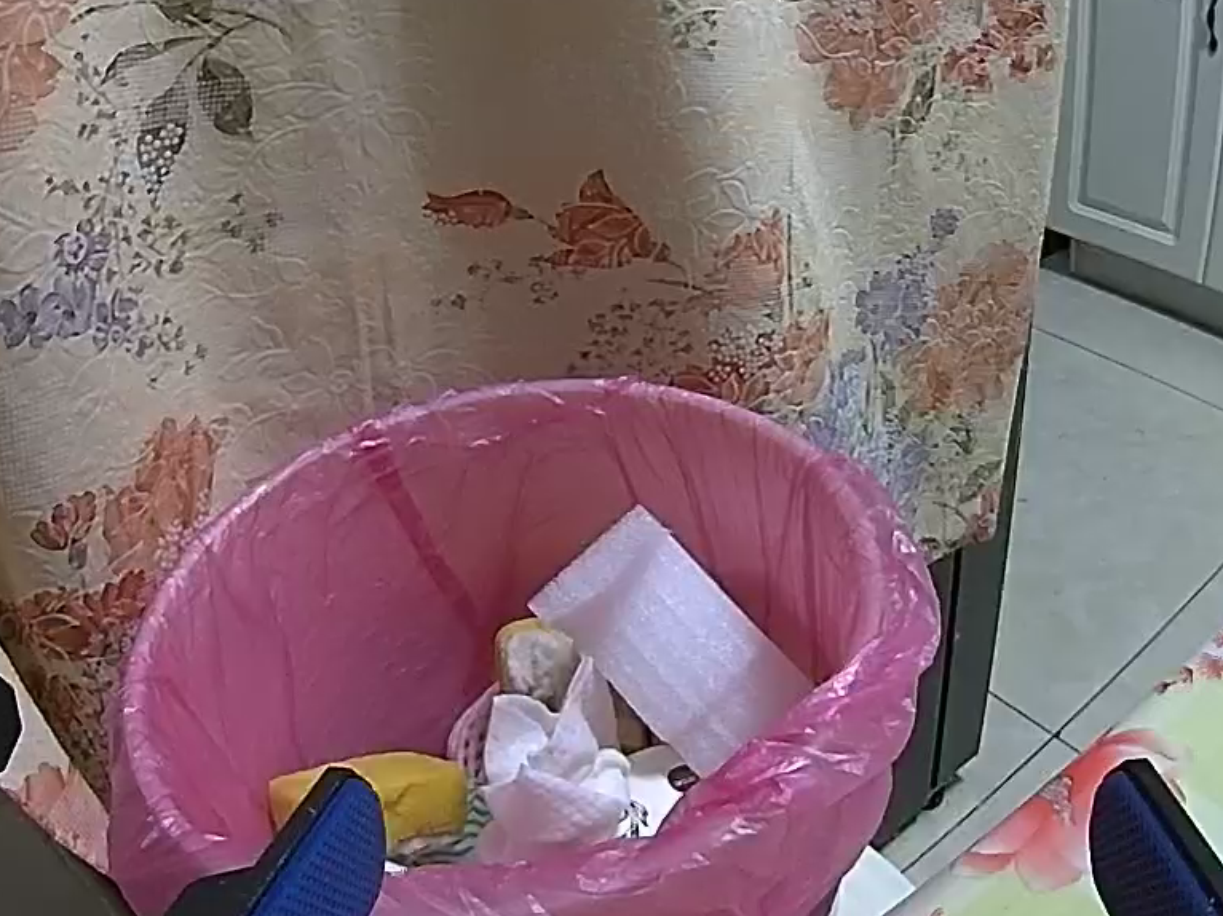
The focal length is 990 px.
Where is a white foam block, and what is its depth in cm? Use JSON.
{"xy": [649, 615], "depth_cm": 33.3}
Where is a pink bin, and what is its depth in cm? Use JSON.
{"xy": [329, 615], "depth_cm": 36.2}
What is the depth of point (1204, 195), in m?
1.587
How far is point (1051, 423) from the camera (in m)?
1.541
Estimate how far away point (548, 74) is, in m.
0.333
